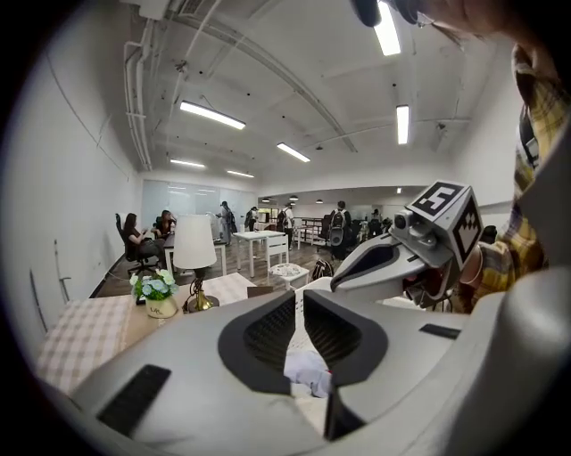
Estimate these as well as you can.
By my estimate, the surface at (338,163) is 394 centimetres from the camera.
Seen from the camera, the surface at (240,265) lies at a depth of 264 centimetres.
Along the camera's viewing axis, the surface at (382,242) is 17 centimetres out.
The camera is separated from the surface at (405,256) by 13 centimetres.
